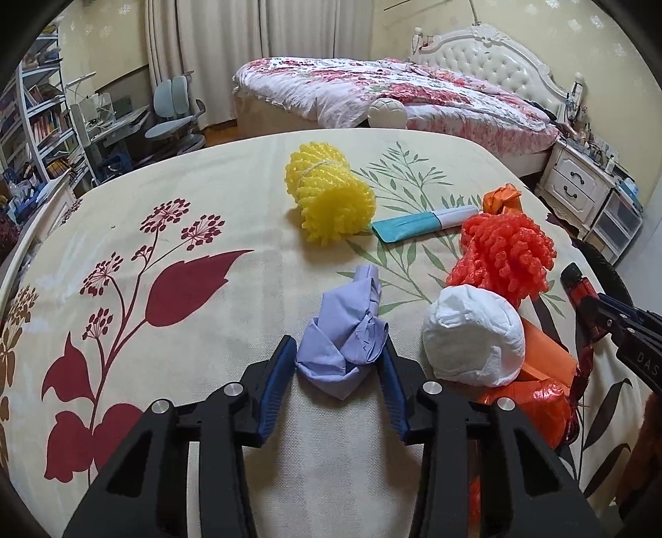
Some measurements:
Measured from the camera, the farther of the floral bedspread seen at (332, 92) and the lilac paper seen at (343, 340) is the floral bedspread.
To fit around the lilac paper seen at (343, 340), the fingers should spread 33 millimeters.
